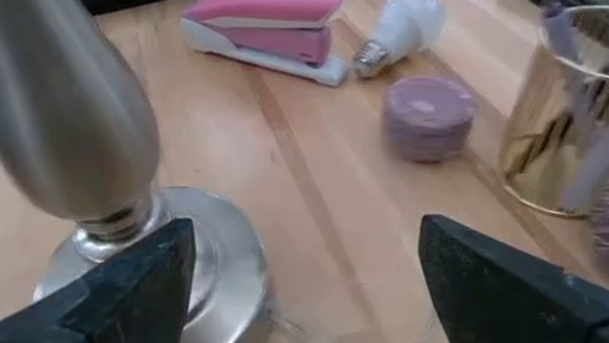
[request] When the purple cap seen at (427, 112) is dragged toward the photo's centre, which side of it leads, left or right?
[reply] left
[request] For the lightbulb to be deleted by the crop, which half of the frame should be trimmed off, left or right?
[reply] right
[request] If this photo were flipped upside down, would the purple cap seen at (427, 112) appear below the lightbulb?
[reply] no
